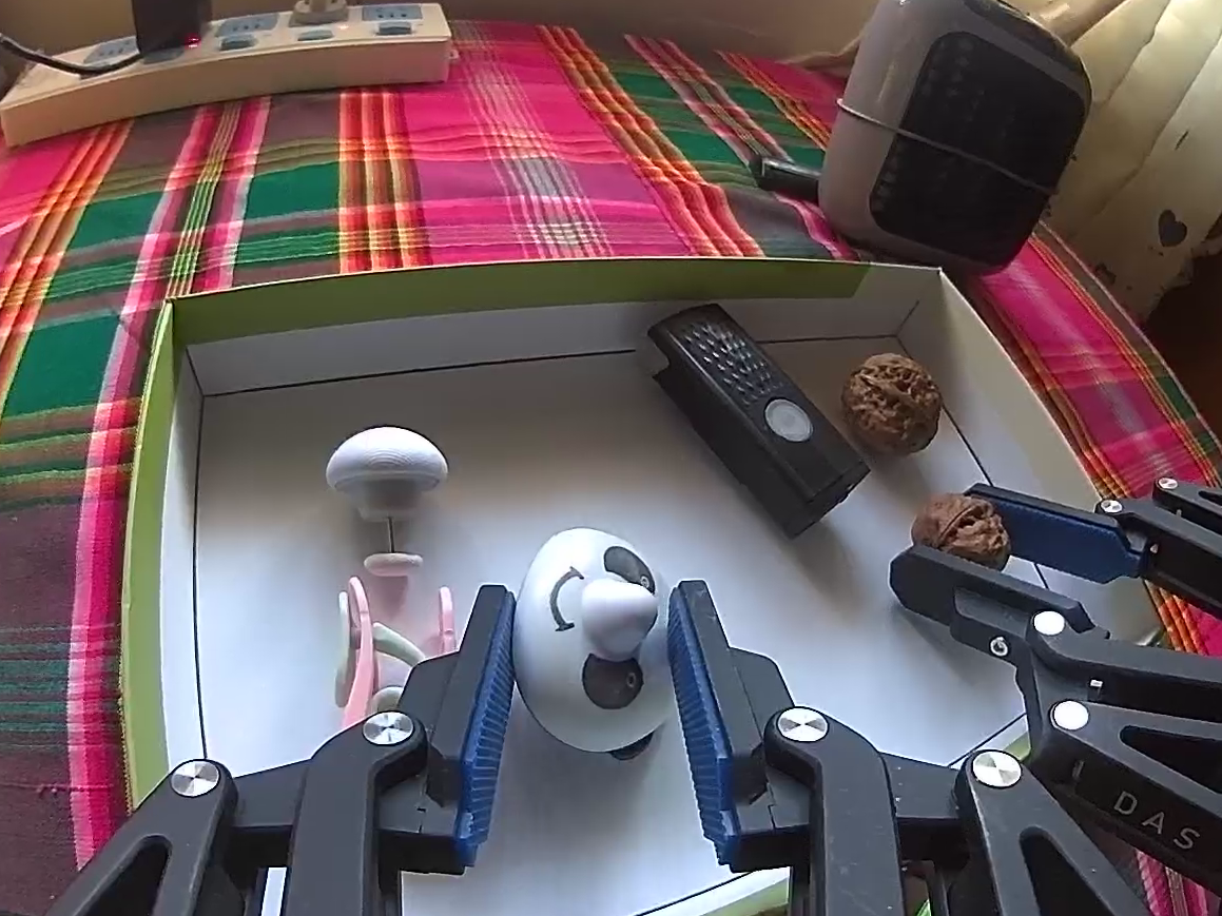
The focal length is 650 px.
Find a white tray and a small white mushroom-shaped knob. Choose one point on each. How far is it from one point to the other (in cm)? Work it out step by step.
White tray: at (598, 874), depth ≈ 10.5 cm
Small white mushroom-shaped knob: at (387, 465), depth ≈ 12.6 cm
Offset across the image ≈ 8.9 cm
Depth offset = 12.6 - 10.5 = 2.1 cm
Total distance = √(offset across the image² + depth offset²) = √(8.9² + 2.1²) = 9.1 cm
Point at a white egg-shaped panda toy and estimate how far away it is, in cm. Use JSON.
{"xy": [592, 675], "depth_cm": 10.8}
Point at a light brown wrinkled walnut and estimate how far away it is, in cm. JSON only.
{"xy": [891, 398], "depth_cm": 17.2}
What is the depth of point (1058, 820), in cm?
5.0
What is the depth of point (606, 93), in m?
0.322
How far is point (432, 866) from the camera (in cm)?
6.3
